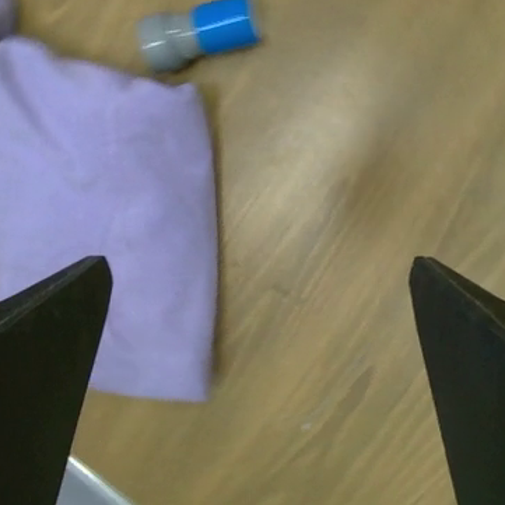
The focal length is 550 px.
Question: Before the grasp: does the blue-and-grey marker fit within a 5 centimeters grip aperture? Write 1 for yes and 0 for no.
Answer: 1

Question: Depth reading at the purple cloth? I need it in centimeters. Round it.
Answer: 31 centimeters.

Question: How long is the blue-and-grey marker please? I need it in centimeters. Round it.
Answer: 6 centimeters.

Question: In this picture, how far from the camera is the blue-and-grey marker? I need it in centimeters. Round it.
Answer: 29 centimeters.

